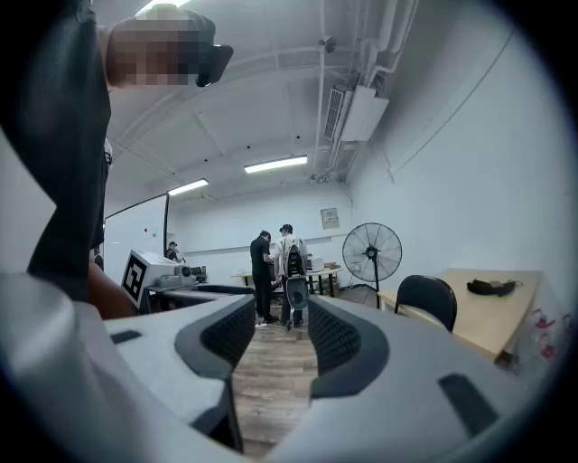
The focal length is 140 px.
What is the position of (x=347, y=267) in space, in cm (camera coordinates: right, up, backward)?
(98.9, -51.4, -183.7)

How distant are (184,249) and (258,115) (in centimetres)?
478.7

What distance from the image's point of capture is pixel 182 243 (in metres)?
4.441

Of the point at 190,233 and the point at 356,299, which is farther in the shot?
the point at 190,233

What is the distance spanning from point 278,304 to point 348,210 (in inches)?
127.43

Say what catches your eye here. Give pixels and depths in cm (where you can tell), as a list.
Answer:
- fan (372, 253): 159.7 cm
- tabletop (491, 312)
- black chair (427, 298)

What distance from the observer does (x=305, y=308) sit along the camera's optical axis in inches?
102.17

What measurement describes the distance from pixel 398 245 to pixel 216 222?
15.329 feet

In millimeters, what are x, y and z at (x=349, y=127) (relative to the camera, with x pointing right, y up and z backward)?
(1127, 1666, -1727)

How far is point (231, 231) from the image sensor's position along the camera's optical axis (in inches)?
165.02

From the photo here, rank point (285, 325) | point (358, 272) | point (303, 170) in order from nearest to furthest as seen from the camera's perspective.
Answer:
point (358, 272) → point (285, 325) → point (303, 170)

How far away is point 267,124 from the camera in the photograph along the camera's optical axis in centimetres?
222.5

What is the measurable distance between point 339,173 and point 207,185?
402.3 cm

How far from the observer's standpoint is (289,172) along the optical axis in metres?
3.651

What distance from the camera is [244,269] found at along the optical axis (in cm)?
407.9

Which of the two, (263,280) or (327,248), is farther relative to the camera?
(327,248)

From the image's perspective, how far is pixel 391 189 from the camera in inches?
75.61

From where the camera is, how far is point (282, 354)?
1337mm
